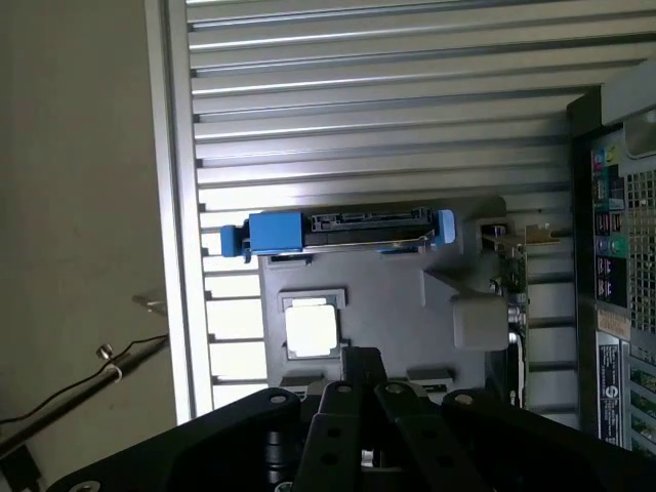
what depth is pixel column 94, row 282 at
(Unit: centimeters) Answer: Looks like 124.2 cm.
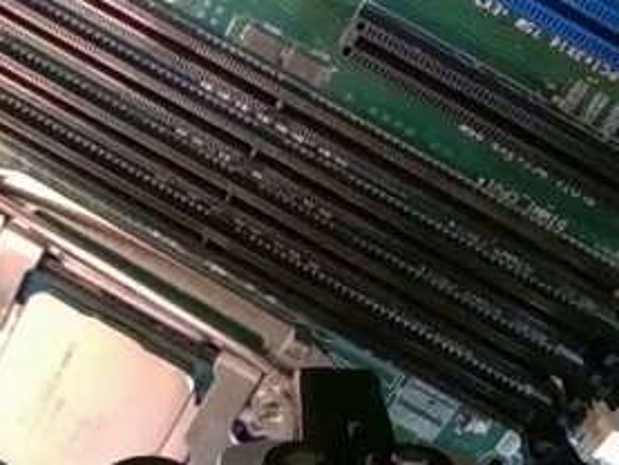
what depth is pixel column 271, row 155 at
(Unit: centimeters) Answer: Looks like 15.9 cm.
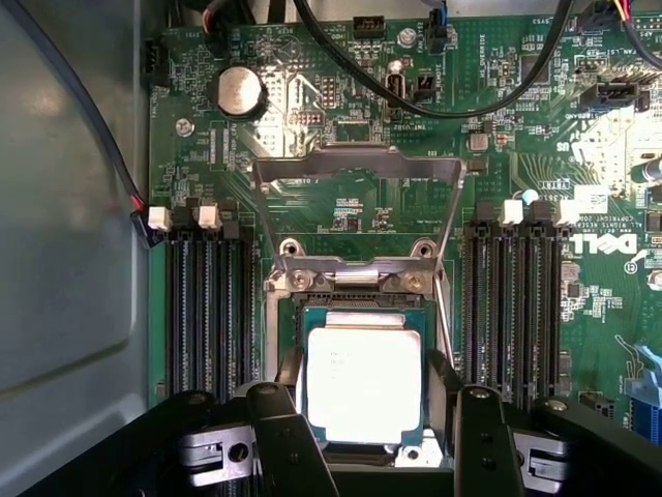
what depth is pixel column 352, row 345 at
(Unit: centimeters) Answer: Looks like 14.3 cm.
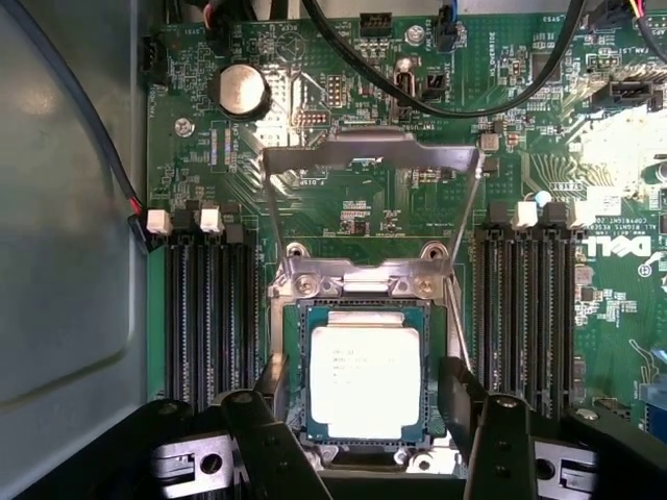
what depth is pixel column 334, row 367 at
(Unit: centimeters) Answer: Looks like 15.9 cm.
